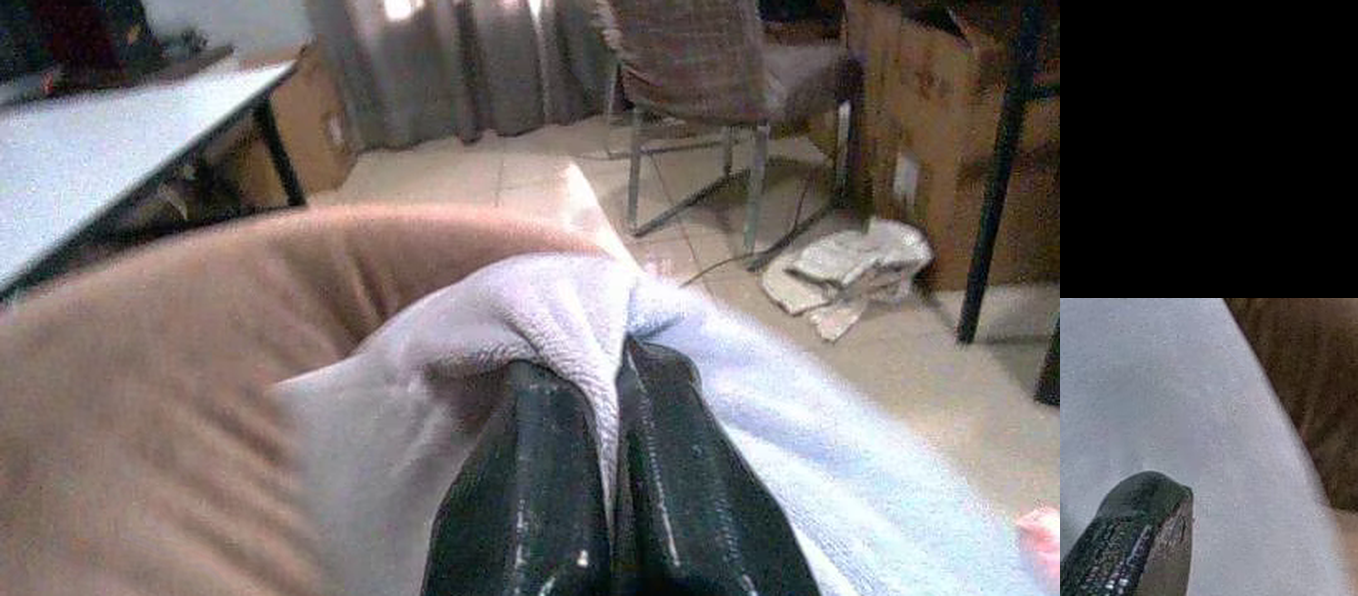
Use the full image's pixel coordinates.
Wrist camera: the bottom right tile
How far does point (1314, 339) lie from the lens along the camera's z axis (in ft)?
2.156

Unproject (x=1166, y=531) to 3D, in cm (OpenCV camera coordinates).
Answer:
(-0.6, 1.2, 8.2)

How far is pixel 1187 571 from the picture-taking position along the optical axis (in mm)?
105

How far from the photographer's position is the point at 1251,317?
67.2 cm

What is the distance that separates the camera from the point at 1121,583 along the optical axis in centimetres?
6.9

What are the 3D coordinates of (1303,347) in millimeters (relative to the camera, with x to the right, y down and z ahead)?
(110, -116, 663)

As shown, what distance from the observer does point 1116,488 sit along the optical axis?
97mm

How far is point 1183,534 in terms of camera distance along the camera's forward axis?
9.8cm

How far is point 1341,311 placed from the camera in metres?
0.641

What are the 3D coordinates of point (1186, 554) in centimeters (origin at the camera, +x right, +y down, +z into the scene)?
(-0.4, 1.9, 10.3)

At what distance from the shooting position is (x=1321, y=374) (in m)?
0.664

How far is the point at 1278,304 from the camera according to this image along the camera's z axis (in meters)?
0.661
